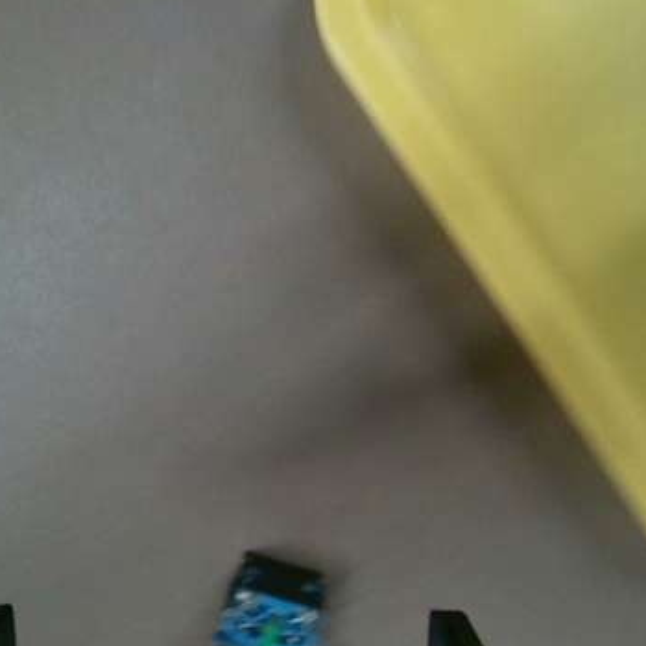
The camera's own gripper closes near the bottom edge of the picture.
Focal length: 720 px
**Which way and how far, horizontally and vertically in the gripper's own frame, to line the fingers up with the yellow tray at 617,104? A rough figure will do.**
right 12 centimeters, up 14 centimeters

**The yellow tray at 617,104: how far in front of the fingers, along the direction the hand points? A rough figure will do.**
around 9 centimeters

